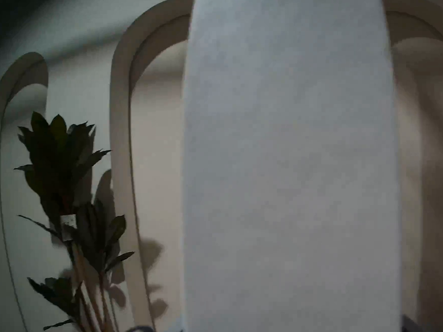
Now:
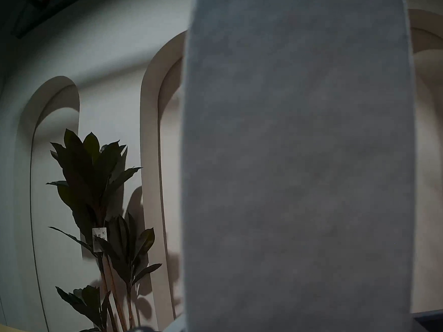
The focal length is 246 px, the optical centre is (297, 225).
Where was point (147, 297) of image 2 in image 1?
[120, 285]
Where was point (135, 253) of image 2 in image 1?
[106, 241]
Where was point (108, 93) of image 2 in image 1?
[78, 68]
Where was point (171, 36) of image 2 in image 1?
[147, 7]
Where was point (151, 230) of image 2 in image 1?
[122, 217]
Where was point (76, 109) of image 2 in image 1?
[45, 85]
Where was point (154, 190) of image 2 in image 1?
[125, 174]
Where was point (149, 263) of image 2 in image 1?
[121, 251]
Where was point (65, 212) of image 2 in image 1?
[33, 199]
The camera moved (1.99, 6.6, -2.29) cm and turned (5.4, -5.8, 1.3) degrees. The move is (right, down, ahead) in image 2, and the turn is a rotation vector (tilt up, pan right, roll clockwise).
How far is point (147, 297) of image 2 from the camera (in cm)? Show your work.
Same point in image 1: (120, 285)
Lens distortion: too large to triangulate
Estimated depth ≈ 134.3 cm
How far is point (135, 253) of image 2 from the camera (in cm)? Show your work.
Same point in image 1: (106, 241)
Lens distortion: too large to triangulate
Estimated depth ≈ 128.2 cm
